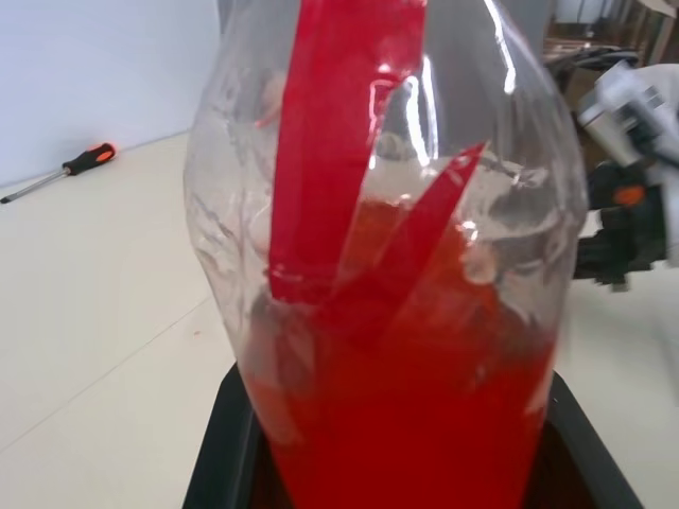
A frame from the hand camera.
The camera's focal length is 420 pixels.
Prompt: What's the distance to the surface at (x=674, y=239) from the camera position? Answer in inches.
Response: Depth: 8.9 inches.

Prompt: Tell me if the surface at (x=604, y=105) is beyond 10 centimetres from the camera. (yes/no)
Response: Yes

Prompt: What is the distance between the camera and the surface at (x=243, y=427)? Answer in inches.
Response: That's 2.6 inches.

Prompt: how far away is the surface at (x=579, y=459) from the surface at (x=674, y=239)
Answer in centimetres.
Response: I'd say 22.4 centimetres.

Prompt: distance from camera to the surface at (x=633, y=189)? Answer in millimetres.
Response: 234 millimetres or so.

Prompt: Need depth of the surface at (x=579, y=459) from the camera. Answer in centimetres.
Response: The depth is 6.2 centimetres.

